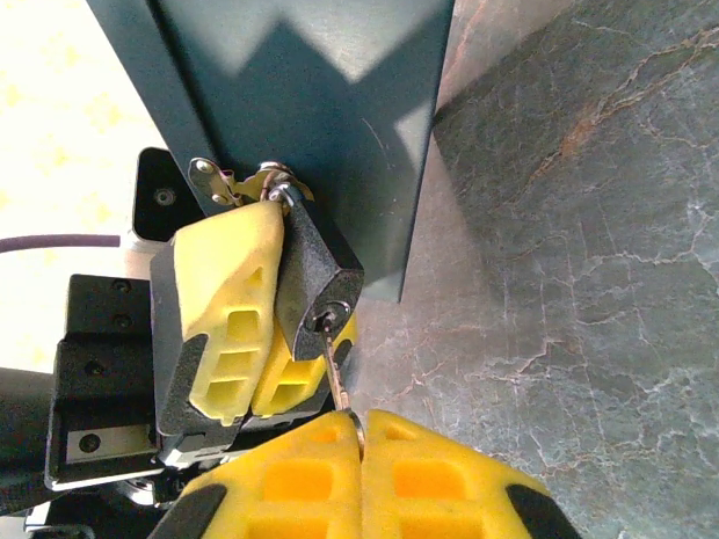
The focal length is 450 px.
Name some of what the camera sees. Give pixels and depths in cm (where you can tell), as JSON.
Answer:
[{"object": "padlock", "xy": [319, 274], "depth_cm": 10.6}, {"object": "key", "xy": [339, 394]}, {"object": "blue painted tin", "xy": [303, 94], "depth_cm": 10.6}]

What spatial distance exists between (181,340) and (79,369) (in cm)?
5.9

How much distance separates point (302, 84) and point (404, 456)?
3.21 inches

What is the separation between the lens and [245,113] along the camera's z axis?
0.116 metres

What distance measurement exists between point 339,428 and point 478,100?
0.185m

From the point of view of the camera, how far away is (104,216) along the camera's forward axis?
2.155ft

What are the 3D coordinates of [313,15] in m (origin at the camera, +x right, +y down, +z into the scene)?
(-0.009, -0.051, 0.089)

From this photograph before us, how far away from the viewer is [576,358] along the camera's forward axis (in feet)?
0.476

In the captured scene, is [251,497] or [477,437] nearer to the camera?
[251,497]

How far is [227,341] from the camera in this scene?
0.120 m

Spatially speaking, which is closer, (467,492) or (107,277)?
(467,492)

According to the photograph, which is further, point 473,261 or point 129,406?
point 473,261

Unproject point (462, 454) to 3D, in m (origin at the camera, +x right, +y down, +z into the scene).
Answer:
(0.016, 0.030, 0.073)

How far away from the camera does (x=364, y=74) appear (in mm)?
96

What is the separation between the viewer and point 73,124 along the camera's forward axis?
0.635m

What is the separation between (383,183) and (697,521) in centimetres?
11.2

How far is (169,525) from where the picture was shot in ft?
0.185

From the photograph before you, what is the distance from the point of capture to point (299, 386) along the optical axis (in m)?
0.146
